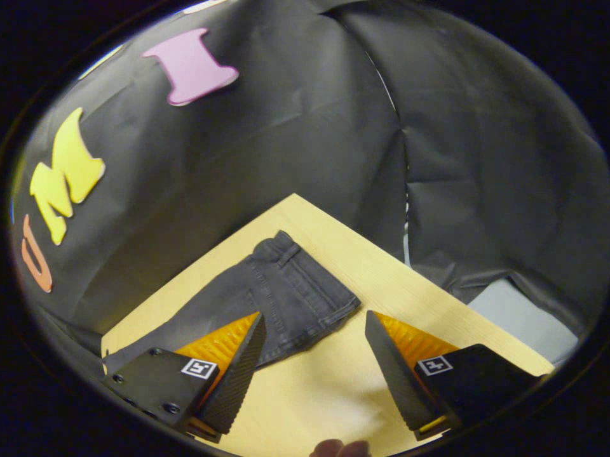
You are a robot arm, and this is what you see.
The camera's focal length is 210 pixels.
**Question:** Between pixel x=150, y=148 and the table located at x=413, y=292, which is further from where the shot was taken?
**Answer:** Pixel x=150, y=148

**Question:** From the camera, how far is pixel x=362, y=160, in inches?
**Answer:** 19.2 in

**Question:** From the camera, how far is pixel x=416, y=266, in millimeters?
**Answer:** 808 mm

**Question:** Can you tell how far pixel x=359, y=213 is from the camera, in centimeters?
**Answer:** 57.0 cm

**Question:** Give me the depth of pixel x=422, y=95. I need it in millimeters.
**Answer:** 371 mm

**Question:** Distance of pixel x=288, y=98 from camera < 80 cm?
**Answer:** Yes

